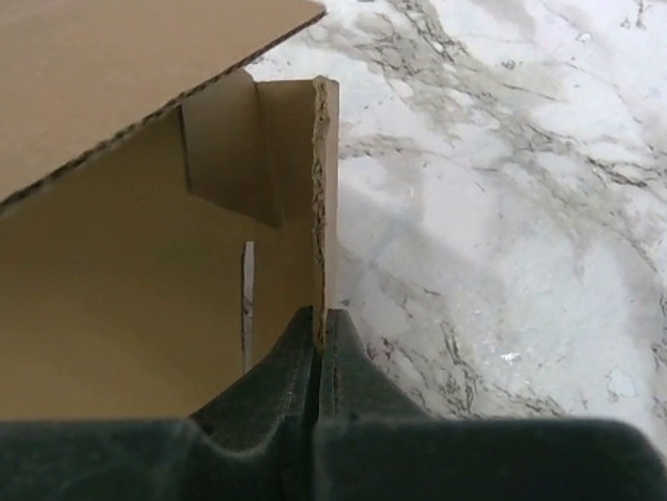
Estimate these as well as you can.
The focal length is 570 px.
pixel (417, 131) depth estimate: 288 millimetres
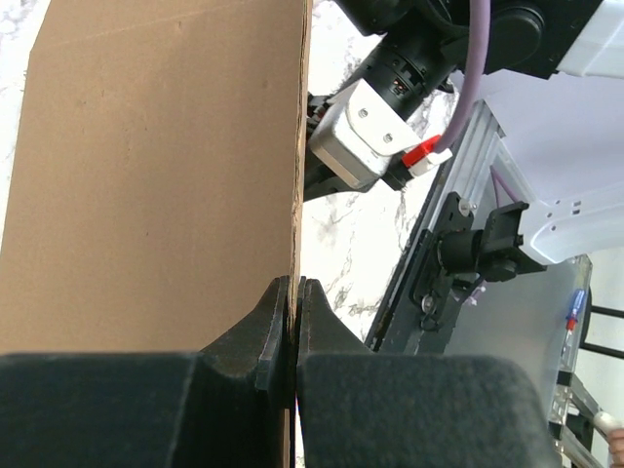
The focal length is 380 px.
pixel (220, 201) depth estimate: 156 millimetres
